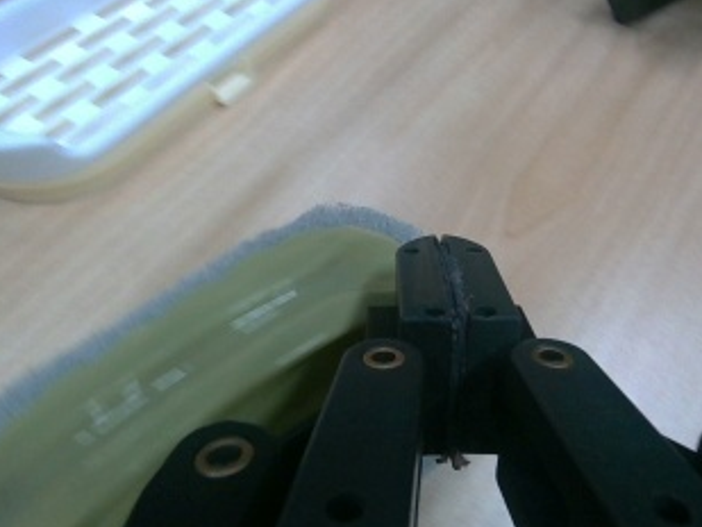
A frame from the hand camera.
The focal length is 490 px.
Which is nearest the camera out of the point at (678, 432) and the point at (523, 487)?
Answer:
point at (523, 487)
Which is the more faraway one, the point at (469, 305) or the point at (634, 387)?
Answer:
point at (634, 387)
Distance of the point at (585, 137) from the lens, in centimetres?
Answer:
18.8
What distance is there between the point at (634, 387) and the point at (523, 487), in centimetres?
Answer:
9.3
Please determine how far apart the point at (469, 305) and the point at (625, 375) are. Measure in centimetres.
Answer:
9.0
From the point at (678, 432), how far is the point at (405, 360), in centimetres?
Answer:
11.2
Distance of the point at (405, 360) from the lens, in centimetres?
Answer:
7.4
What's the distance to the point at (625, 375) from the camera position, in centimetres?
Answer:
14.3
